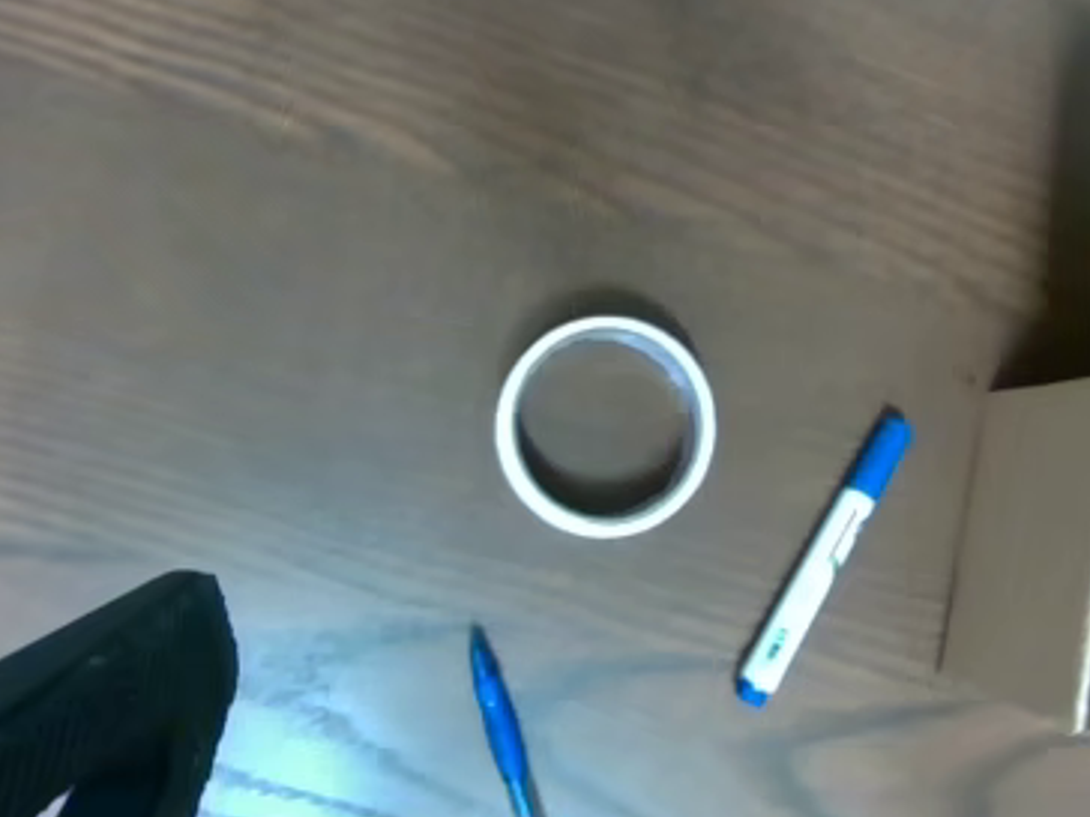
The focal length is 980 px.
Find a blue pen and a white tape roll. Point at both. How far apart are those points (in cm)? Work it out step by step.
Blue pen: pixel (801, 600), depth ≈ 42.0 cm
White tape roll: pixel (588, 330), depth ≈ 41.6 cm
Difference across the image ≈ 14.8 cm
Depth difference = 42.0 - 41.6 = 0.4 cm
Straight-line distance = √(difference across the image² + depth difference²) = √(14.8² + 0.4²) = 14.8 cm
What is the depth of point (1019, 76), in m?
0.502
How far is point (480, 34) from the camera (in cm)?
44.3
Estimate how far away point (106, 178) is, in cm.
39.9
